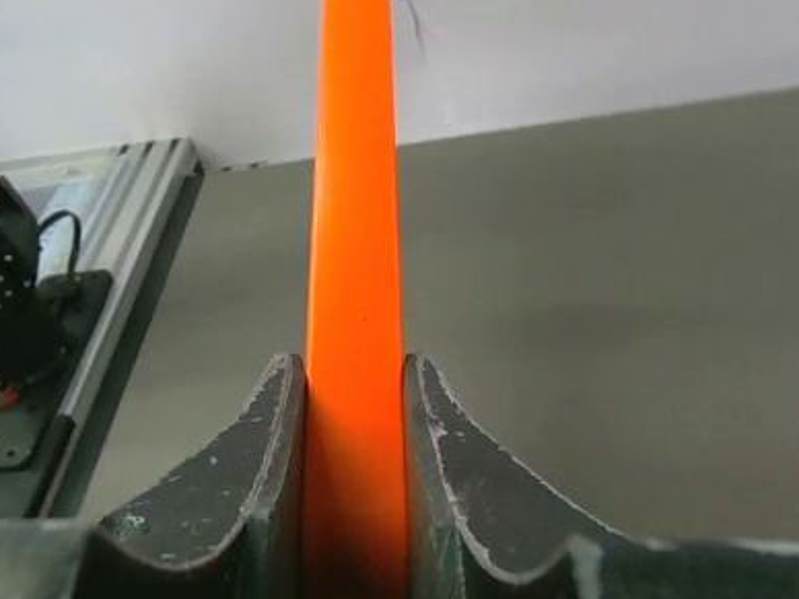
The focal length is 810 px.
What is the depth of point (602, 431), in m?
0.484
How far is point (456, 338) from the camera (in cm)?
56.4
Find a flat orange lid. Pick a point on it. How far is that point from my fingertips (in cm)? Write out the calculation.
Where the fingertips would meet: at (362, 371), depth ≈ 14.9 cm
Flat orange lid: at (353, 132), depth ≈ 16.0 cm
Ahead = object depth - fingertip depth = 16.0 - 14.9 = 1.1 cm
Right of the fingertips ≈ -0.2 cm
Down from the fingertips ≈ -4.6 cm
Total distance = sqrt(ahead^2 + right^2 + down^2) = sqrt(1.1^2 + (-0.2)^2 + (-4.6)^2) = 4.7 cm
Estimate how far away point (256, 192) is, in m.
0.754
